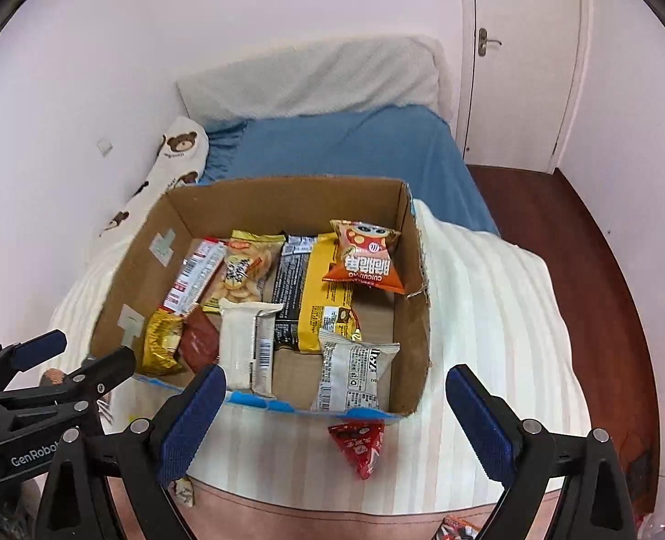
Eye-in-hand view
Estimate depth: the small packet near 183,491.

22.5 centimeters.

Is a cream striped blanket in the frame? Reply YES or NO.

YES.

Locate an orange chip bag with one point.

365,258

